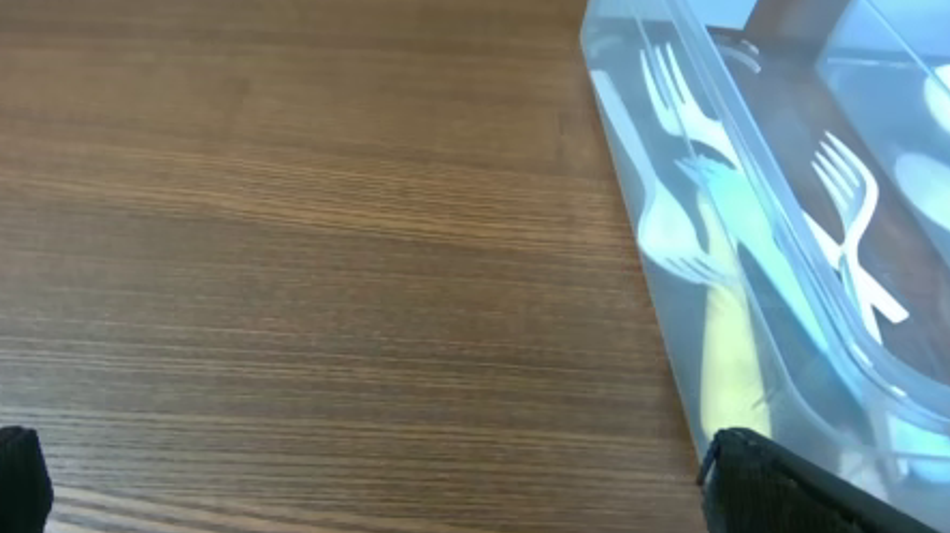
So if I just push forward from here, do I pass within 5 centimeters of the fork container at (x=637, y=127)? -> no
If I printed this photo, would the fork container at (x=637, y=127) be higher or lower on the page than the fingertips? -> higher
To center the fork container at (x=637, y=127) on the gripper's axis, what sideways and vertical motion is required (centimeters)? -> right 11.3 / down 2.8
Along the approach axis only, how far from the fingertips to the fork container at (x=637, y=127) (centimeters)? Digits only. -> 22.0
